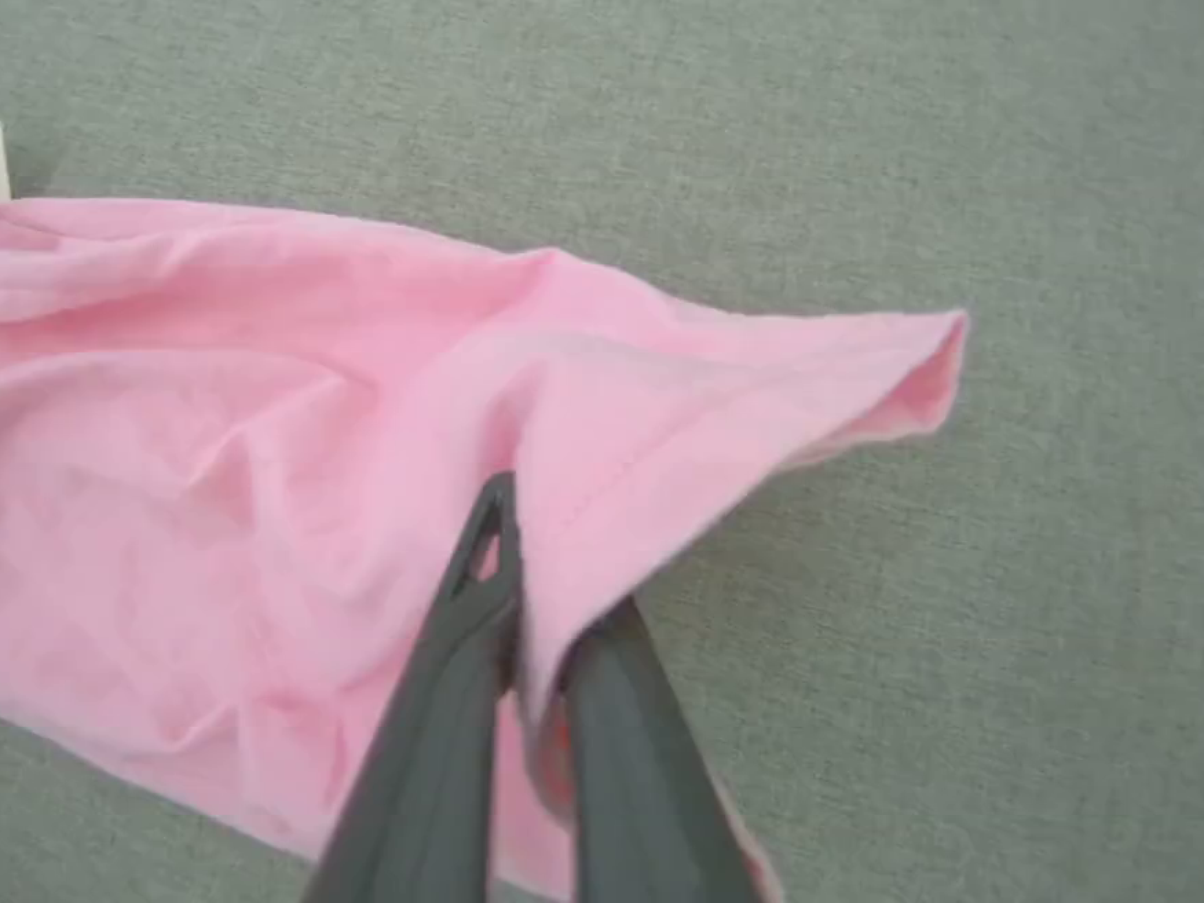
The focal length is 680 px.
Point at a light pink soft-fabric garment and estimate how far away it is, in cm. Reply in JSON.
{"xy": [81, 439], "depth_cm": 16.9}
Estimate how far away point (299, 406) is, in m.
0.17
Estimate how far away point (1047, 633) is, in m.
0.16
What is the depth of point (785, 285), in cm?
18.5
